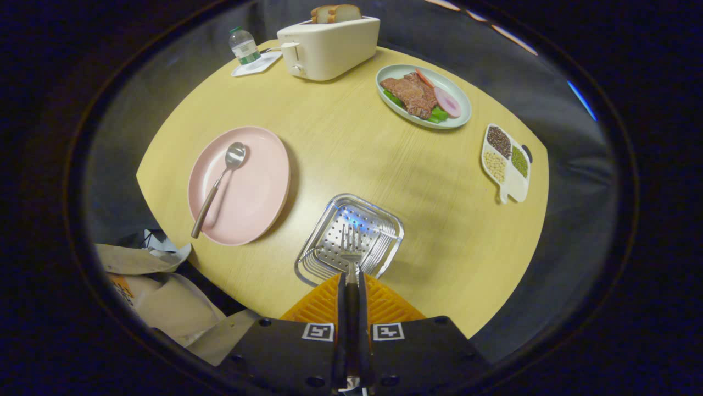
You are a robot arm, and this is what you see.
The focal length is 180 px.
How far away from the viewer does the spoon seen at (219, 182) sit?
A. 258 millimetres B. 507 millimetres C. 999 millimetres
A
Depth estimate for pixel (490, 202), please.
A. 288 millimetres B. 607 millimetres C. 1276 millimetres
A
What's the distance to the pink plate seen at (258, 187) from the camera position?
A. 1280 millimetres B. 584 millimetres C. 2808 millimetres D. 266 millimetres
D
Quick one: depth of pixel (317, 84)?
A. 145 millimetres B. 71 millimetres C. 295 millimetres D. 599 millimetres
C
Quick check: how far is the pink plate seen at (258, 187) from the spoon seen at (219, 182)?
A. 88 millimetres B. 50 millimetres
A
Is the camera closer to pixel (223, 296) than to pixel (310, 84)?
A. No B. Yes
B
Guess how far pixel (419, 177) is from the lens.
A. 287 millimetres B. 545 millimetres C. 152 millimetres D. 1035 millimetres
A
